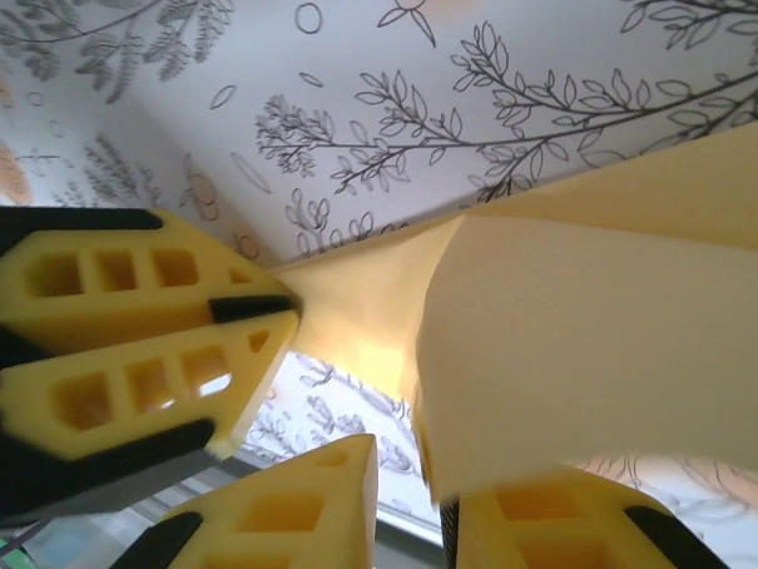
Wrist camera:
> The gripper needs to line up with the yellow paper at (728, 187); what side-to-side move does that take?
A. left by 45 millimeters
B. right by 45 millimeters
B.
